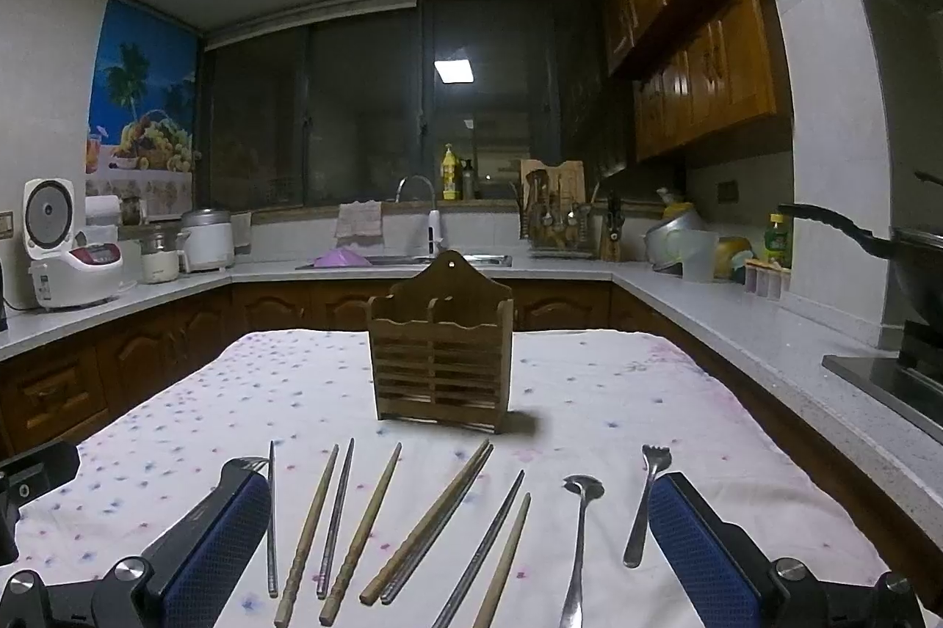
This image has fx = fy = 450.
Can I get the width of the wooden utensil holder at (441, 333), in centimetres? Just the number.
15.1

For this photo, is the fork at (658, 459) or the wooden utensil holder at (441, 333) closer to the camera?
fork

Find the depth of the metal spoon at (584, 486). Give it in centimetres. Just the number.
36.0

